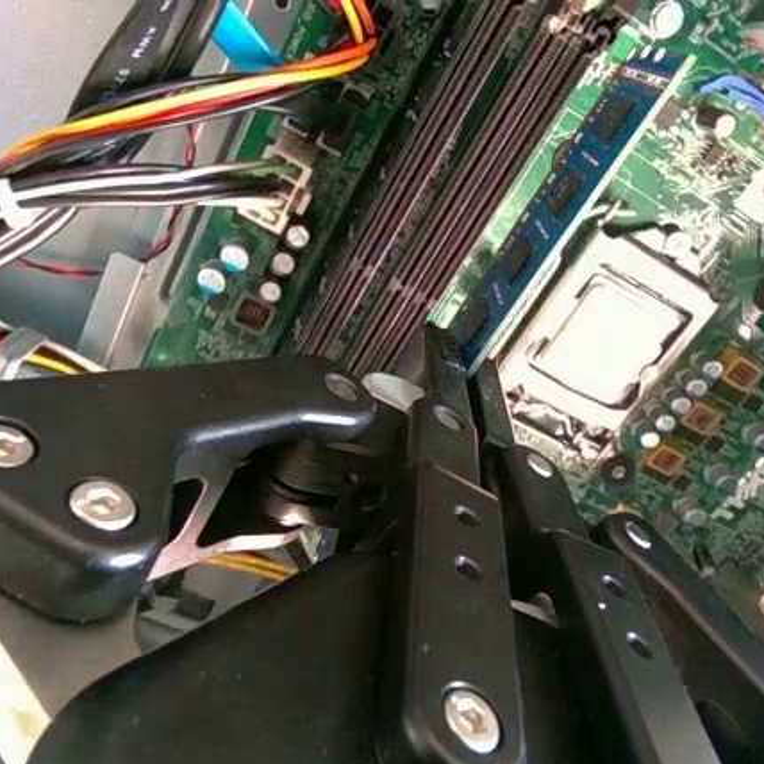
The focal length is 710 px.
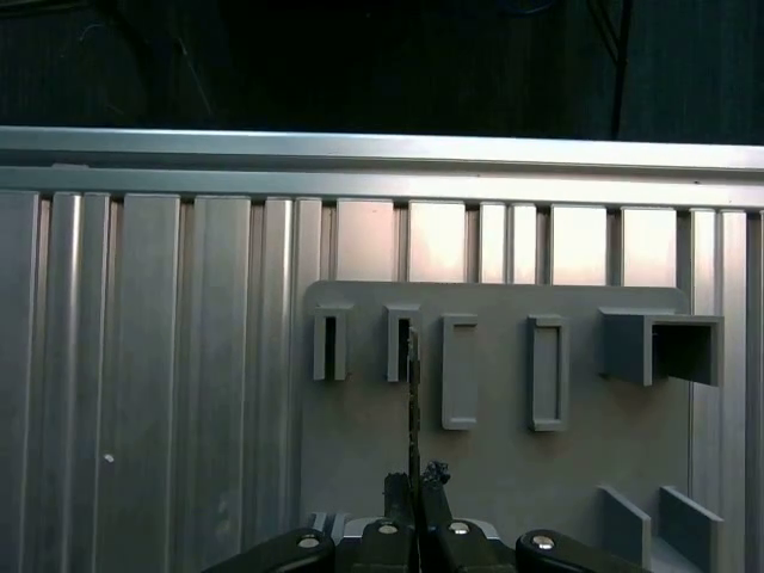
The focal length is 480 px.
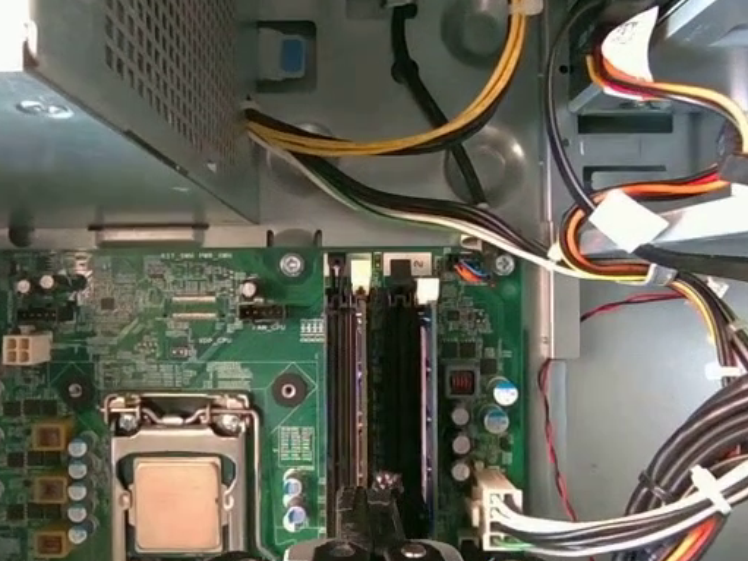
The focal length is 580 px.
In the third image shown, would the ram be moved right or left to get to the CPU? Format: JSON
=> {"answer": "left"}
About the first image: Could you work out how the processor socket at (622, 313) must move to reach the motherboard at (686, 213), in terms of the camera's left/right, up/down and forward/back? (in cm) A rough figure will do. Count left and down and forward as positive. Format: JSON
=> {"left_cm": -2, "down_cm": -3, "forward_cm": -1}
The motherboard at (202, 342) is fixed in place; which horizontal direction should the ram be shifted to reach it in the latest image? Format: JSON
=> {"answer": "left"}
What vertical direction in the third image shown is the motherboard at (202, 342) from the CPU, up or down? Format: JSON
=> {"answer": "up"}
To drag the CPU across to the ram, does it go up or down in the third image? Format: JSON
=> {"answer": "up"}
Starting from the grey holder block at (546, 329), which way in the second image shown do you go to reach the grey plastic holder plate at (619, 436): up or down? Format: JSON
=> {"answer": "down"}
